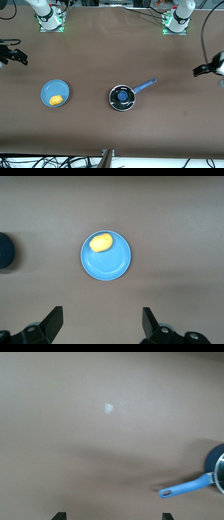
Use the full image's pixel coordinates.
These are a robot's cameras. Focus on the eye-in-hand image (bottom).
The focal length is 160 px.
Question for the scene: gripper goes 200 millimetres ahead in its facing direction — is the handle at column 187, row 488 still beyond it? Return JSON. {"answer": true}
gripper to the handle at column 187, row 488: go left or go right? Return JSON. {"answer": "right"}
